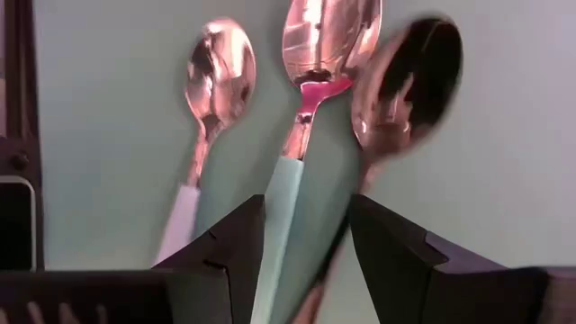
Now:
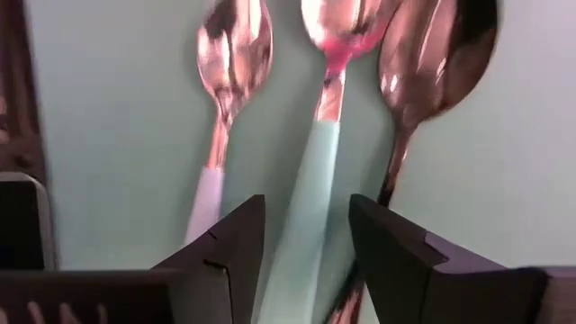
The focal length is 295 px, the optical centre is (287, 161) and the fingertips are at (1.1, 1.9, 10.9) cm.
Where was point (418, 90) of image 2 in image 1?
[380, 130]
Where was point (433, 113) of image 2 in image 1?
[397, 150]
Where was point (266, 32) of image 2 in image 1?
[249, 73]
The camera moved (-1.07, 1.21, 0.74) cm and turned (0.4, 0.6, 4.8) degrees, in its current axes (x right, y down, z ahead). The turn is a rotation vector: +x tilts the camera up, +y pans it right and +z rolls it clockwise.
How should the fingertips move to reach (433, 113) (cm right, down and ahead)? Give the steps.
In image 1: (397, 150)
Lens distortion: small
Without the rotation = (397, 150) rotated by (-0.4, -0.6, -4.8) degrees = (392, 143)
Parallax in x = 392 - 433 = -41 px
Pixels from centre = 392 - 287 = 105 px
Depth = (focal length · move right - pixels from centre · move ahead) / parallax = (295 · (-1.07) - 105 · 0.74) / (-41) = (-315.65 - 77.7) / (-41) = -393.35 / (-41) = 9.6 cm
Right of the camera = (x - centre x) · depth / focal length = (433 - 287) · 9.6 / 295 = 4.8 cm
Down from the camera = (y - centre y) · depth / focal length = (113 - 161) · 9.6 / 295 = -1.6 cm
Offset = (right, down, depth) - fingertips = (4.8, -1.6, 9.6) - (1.1, 1.9, 10.9) = (3.7, -3.5, -1.3) cm
Between the fingers? no
